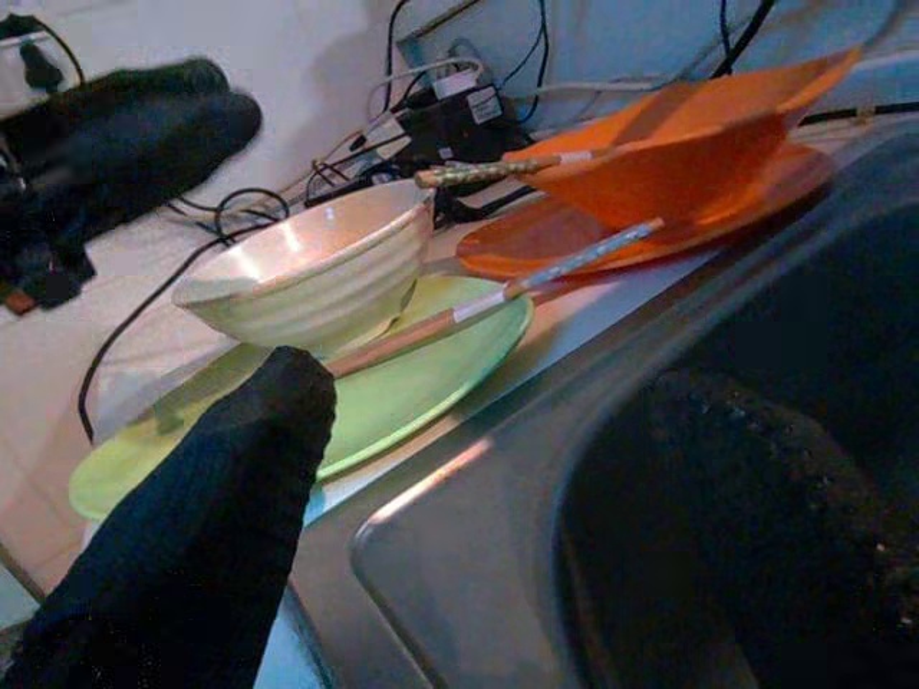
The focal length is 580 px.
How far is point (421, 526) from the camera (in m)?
0.180
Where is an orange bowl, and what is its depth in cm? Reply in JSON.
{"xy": [678, 154], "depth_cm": 27.4}
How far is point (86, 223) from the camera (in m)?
0.189
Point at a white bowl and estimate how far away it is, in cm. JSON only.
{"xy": [320, 280], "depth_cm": 26.6}
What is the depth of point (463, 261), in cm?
37.2
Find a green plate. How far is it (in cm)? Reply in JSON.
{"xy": [388, 401], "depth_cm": 25.3}
